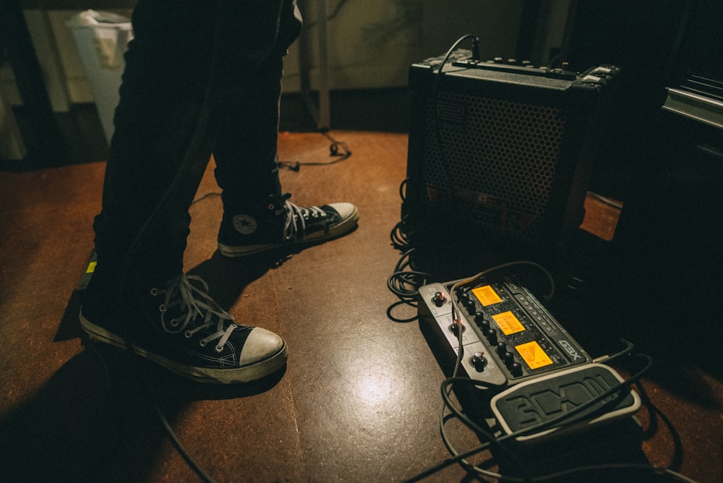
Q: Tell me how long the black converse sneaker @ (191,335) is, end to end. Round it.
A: Roughly 28 centimetres at its longest.
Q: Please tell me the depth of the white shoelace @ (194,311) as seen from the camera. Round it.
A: Maybe 73 centimetres.
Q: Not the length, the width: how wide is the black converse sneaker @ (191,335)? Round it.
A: It's about 12 centimetres across.
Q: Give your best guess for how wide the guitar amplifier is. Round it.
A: Probably around 36 centimetres.
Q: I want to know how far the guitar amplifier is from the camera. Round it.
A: 90 centimetres from the camera.
